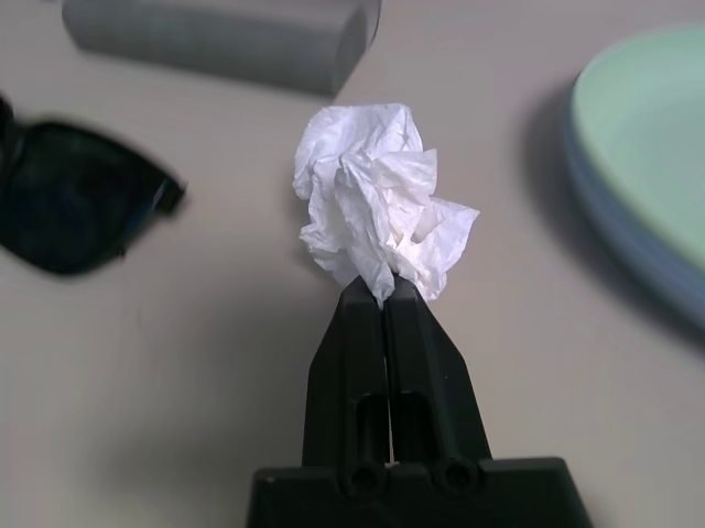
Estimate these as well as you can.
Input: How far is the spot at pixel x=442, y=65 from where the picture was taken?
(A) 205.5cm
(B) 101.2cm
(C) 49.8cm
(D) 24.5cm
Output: (D) 24.5cm
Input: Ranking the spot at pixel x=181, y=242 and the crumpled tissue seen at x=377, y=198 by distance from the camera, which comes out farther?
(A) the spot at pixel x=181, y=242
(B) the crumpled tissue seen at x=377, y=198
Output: (A) the spot at pixel x=181, y=242
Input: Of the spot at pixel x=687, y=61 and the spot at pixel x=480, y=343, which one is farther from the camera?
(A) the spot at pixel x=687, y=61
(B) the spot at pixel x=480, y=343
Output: (A) the spot at pixel x=687, y=61
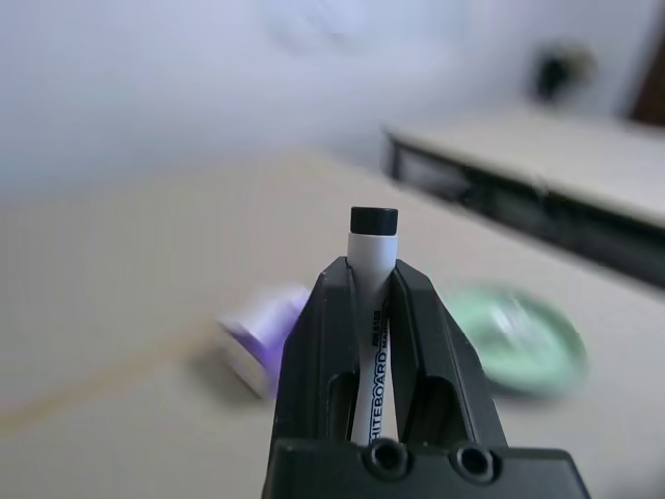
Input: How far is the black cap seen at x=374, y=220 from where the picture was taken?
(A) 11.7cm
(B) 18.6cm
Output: (A) 11.7cm
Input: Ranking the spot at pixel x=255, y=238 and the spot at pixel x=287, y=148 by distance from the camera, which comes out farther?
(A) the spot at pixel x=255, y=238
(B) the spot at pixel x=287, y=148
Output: (B) the spot at pixel x=287, y=148
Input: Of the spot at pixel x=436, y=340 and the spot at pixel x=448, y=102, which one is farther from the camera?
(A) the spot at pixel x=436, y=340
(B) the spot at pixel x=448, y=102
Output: (B) the spot at pixel x=448, y=102
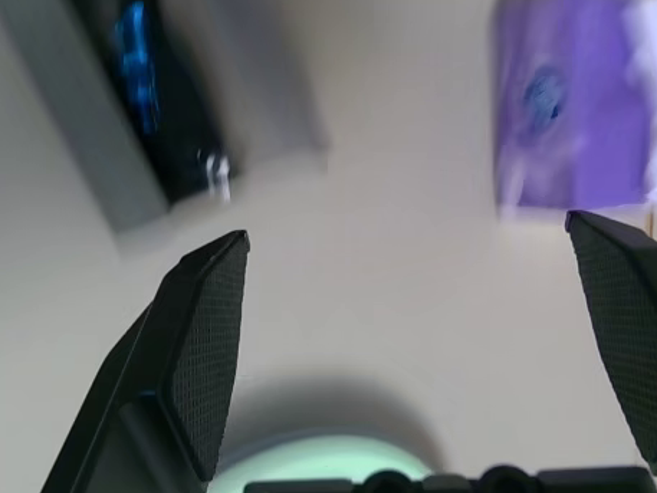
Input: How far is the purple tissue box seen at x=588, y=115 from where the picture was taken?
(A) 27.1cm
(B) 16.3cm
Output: (A) 27.1cm
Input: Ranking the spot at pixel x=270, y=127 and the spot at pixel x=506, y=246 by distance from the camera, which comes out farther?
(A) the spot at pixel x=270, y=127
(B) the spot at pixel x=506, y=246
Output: (B) the spot at pixel x=506, y=246
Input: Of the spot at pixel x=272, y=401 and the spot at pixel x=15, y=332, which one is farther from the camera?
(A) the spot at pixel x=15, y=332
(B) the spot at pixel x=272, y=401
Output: (B) the spot at pixel x=272, y=401
